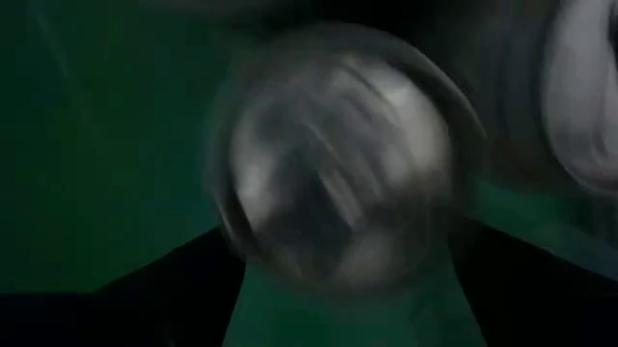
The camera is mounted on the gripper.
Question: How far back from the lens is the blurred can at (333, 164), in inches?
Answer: Measured from the camera, the blurred can at (333, 164) is 2.8 inches away.

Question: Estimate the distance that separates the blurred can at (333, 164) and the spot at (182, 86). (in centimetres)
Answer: The estimated distance from the spot at (182, 86) to the blurred can at (333, 164) is 14.3 centimetres.

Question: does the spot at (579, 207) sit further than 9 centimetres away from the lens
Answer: Yep.

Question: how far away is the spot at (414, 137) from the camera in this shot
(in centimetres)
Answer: The spot at (414, 137) lies at roughly 7.1 centimetres from the camera.

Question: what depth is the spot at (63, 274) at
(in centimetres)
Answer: The spot at (63, 274) is at a depth of 21.9 centimetres.

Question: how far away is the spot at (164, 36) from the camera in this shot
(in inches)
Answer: Looking through the camera, the spot at (164, 36) is about 6.7 inches away.

